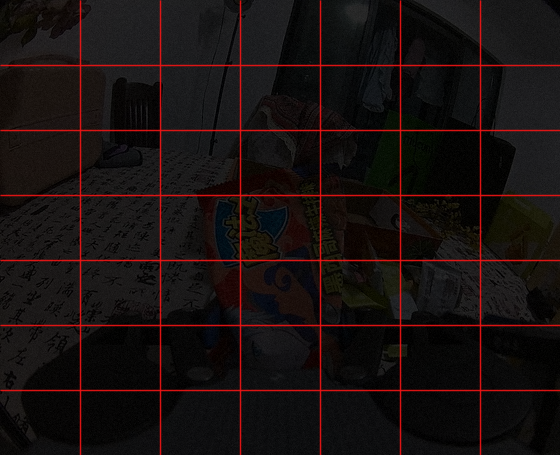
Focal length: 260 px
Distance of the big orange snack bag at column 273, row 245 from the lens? 0.14 m
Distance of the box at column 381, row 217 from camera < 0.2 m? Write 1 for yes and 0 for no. 0
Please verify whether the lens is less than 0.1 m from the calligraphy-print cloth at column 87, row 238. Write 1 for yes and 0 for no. 0
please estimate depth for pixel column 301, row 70 1.84 m
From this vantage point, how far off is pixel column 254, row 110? 1.30 m
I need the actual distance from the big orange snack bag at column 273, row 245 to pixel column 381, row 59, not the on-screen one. 2.94 m
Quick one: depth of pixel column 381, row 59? 2.16 m
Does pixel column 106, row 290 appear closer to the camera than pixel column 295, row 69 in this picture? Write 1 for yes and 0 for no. 1
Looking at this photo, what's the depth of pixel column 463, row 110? 1.94 m
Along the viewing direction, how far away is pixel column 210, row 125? 1.72 m
